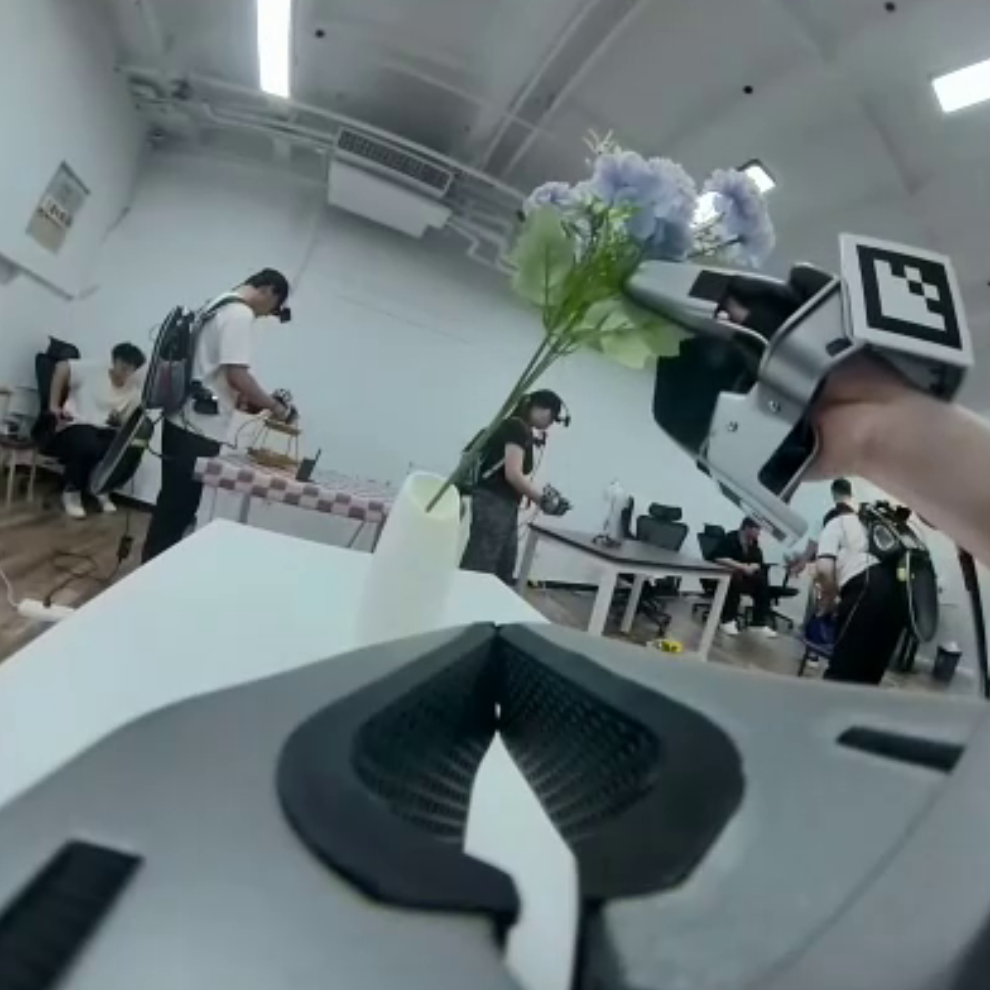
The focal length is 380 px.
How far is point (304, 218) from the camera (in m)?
2.816
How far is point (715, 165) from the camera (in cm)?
235.7
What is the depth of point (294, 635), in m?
0.376
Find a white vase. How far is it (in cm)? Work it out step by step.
Position in the image: (417, 551)
Edges: (373, 552), (452, 571)
Span in pixels = √((452 - 373)² + (571 - 552)²) = 81 px
Real span ≈ 6.8 cm
Distance from the camera = focal length · real span / span in pixels = 380 · 6.8 / 81 = 31.9 cm
